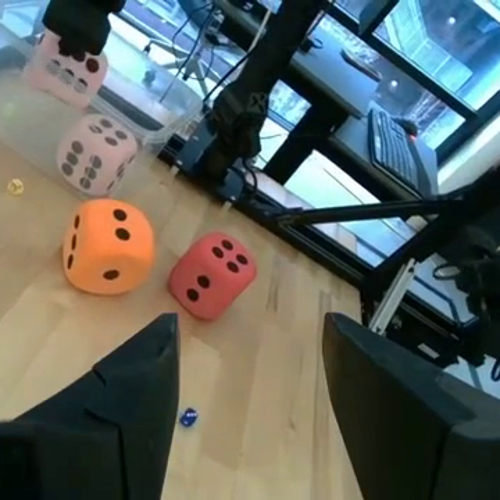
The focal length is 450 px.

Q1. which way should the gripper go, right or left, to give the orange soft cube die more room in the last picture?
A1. right

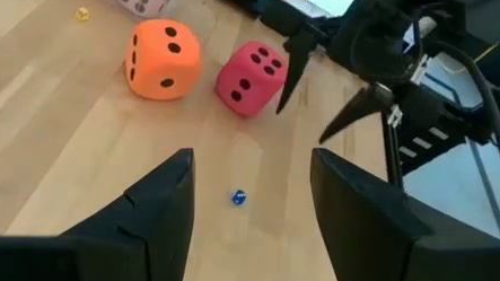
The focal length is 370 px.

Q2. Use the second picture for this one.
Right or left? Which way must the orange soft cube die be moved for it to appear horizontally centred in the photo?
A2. right

